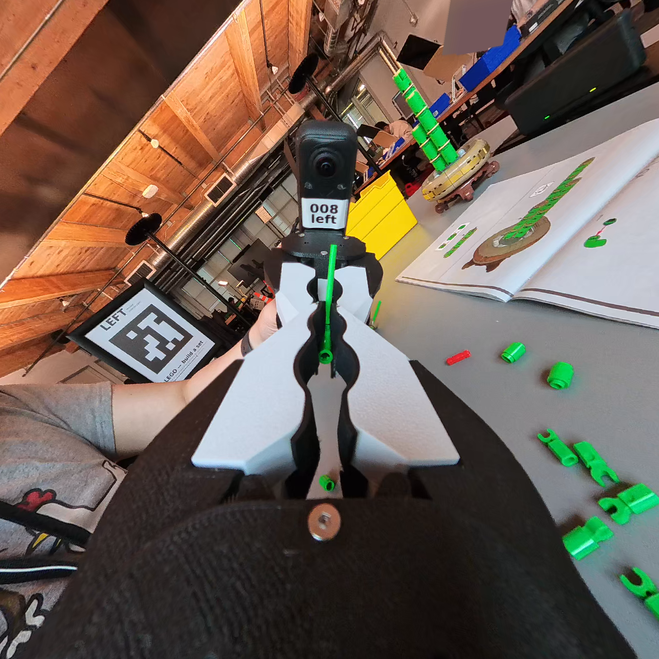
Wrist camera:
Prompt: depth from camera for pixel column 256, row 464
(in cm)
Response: 6.4 cm.

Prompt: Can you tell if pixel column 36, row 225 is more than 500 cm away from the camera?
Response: No.

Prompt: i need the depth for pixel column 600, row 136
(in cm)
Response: 25.9 cm.

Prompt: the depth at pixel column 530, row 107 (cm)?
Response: 37.4 cm.

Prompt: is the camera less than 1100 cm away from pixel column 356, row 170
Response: Yes.

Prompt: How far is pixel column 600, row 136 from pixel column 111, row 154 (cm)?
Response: 321.4 cm.

